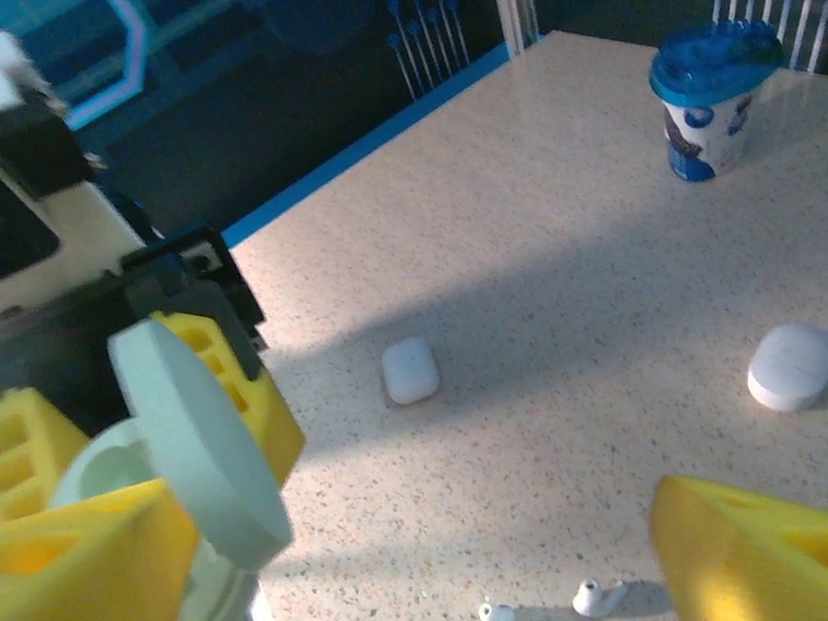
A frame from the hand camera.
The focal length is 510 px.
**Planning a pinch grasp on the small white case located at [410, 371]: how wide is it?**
Roughly 0.046 m.

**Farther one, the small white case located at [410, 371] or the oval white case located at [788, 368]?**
The small white case.

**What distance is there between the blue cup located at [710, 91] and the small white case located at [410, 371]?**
Roughly 0.329 m.

